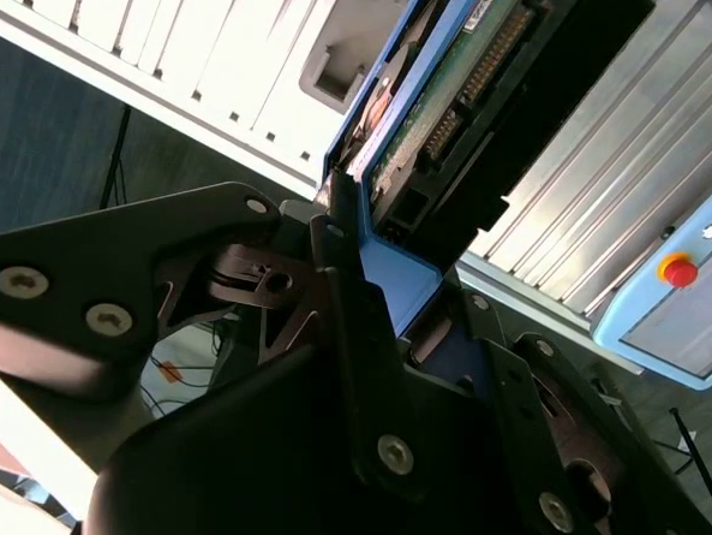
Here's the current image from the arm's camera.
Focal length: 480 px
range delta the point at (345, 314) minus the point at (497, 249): -46 cm
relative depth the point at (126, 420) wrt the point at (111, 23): -35 cm
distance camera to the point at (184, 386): 158 cm
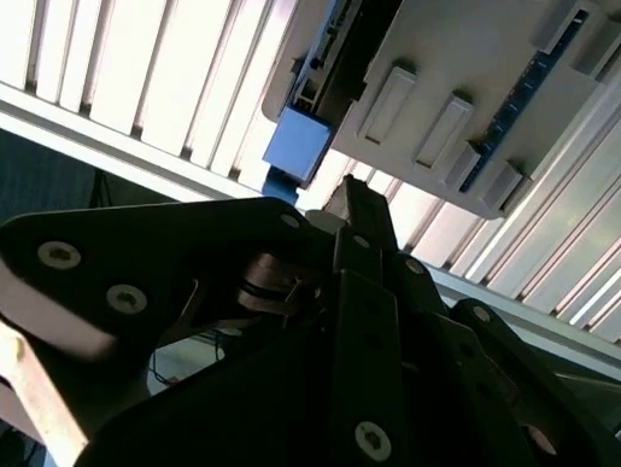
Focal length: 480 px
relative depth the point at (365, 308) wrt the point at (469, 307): -3 cm
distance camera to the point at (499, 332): 11 cm
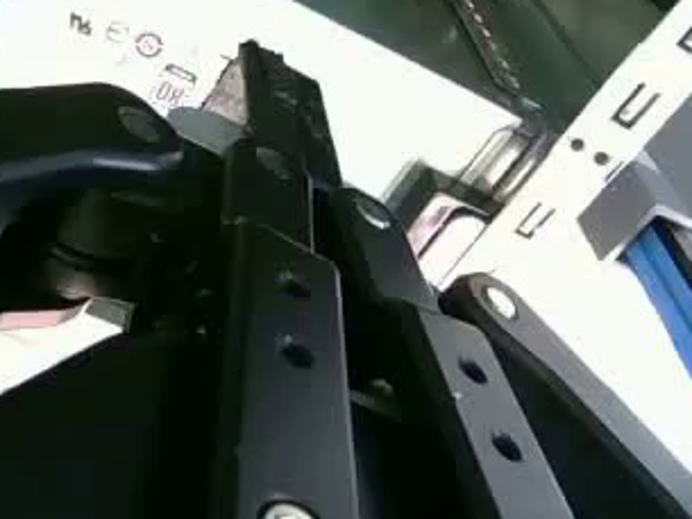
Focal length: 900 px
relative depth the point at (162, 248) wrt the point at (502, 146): -12 cm
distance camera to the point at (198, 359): 9 cm
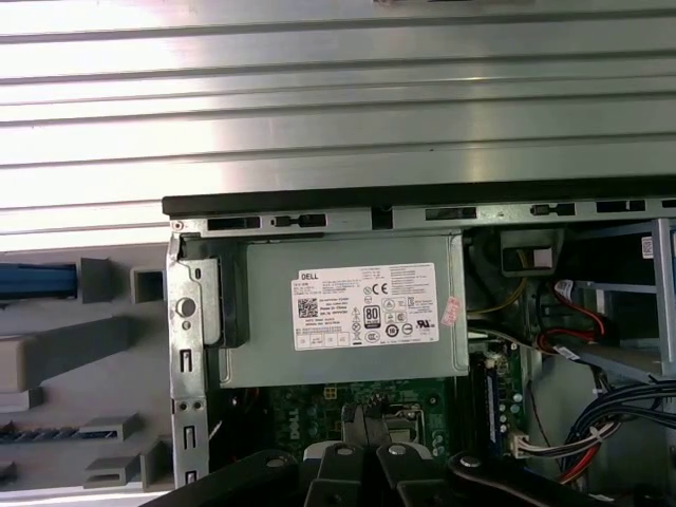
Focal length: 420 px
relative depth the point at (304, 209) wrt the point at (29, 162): -16 cm
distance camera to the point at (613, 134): 39 cm
